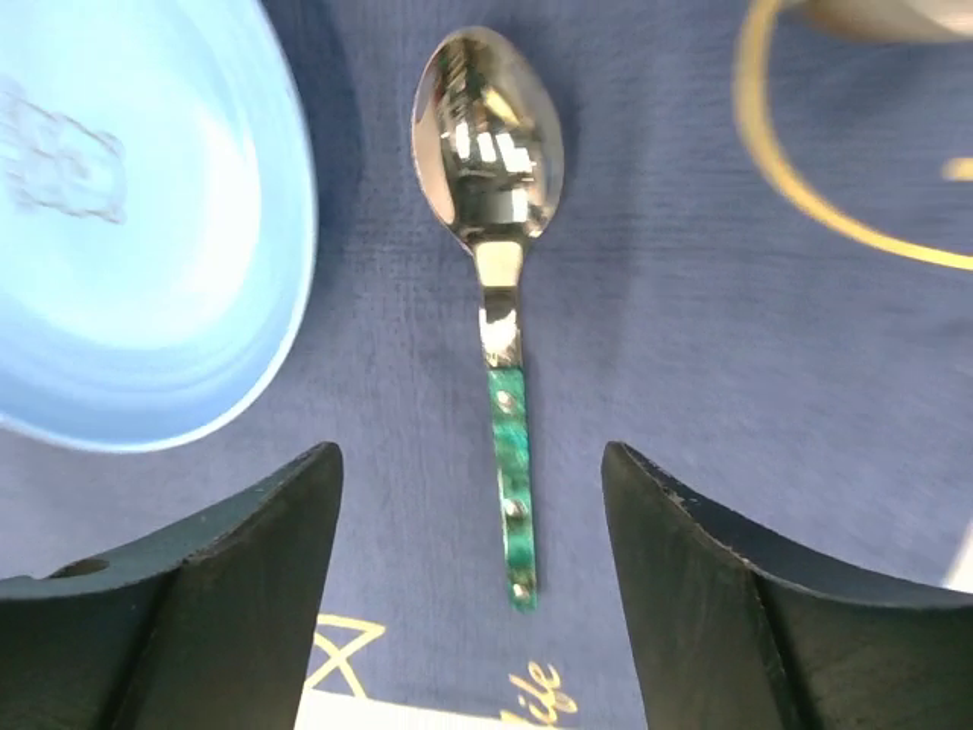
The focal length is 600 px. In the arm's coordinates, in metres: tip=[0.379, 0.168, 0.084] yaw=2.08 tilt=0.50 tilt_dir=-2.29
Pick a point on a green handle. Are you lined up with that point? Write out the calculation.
Green handle: at (508, 396)
Where the gripper would land: (503, 367)
Error right in the picture ≈ 0.002 m
Error up in the picture ≈ -0.010 m
Picture right, in the arm's axes = (cos(yaw), sin(yaw)) = (cos(2.08), sin(2.08)) = (-0.487, 0.873)
Picture up, in the arm's axes = (-sin(yaw), cos(yaw)) = (-0.873, -0.487)
Move = error right * picture right + error up * picture up = 0.002 * (-0.487, 0.873) + (-0.010) * (-0.873, -0.487) = (0.008, 0.007) m
Goal = tip + move = (0.379, 0.168) + (0.008, 0.007) = (0.387, 0.175) m
Distance to move = sqrt(0.008^2 + 0.007^2) = 0.011 m
Lined up (within 0.02 m)? 0.011 < 0.02, so yes
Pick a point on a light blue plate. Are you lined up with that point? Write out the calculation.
Light blue plate: at (160, 201)
Where the gripper would land: (503, 367)
Error right in the picture ≈ -0.118 m
Error up in the picture ≈ 0.050 m
Picture right, in the arm's axes = (cos(yaw), sin(yaw)) = (cos(2.08), sin(2.08)) = (-0.487, 0.873)
Picture up, in the arm's axes = (-sin(yaw), cos(yaw)) = (-0.873, -0.487)
Move = error right * picture right + error up * picture up = -0.118 * (-0.487, 0.873) + 0.050 * (-0.873, -0.487) = (0.014, -0.127) m
Goal = tip + move = (0.379, 0.168) + (0.014, -0.127) = (0.393, 0.041) m
Distance to move = sqrt(0.014^2 + (-0.127)^2) = 0.128 m
Lined up (within 0.02 m)? 0.128 >= 0.02, so no
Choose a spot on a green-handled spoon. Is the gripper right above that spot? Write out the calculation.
Green-handled spoon: at (488, 148)
Where the gripper would land: (503, 367)
Error right in the picture ≈ -0.003 m
Error up in the picture ≈ 0.069 m
Picture right, in the arm's axes = (cos(yaw), sin(yaw)) = (cos(2.08), sin(2.08)) = (-0.487, 0.873)
Picture up, in the arm's axes = (-sin(yaw), cos(yaw)) = (-0.873, -0.487)
Move = error right * picture right + error up * picture up = -0.003 * (-0.487, 0.873) + 0.069 * (-0.873, -0.487) = (-0.059, -0.036) m
Goal = tip + move = (0.379, 0.168) + (-0.059, -0.036) = (0.320, 0.132) m
Distance to move = sqrt((-0.059)^2 + (-0.036)^2) = 0.069 m
Lined up (within 0.02 m)? 0.069 >= 0.02, so no
